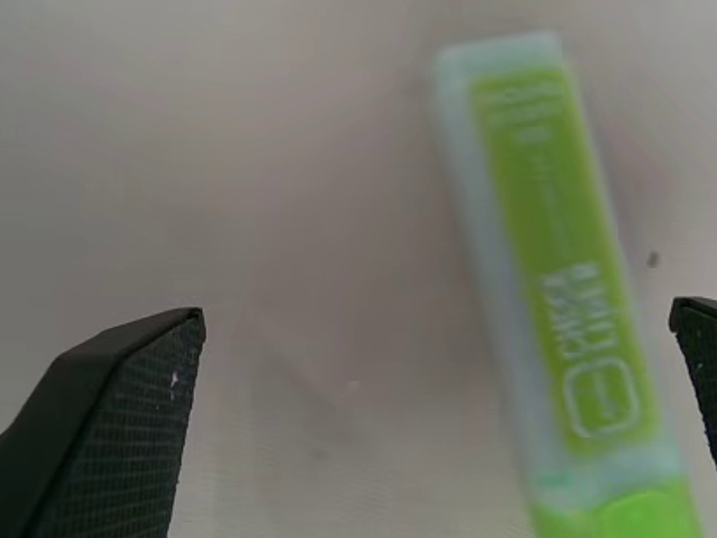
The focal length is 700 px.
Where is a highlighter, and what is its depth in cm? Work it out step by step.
Location: (559, 323)
Edge pixels: (509, 388), (644, 353)
Size in the image = √((644 − 509)² + (388 − 353)²) = 139 px
Physical size ≈ 2.3 cm
Depth = focal length × physical size ÷ size in the image = 700 × 2.3 ÷ 139 = 11.6 cm
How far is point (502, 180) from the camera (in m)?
0.120
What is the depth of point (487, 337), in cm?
11.9
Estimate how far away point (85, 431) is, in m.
0.064
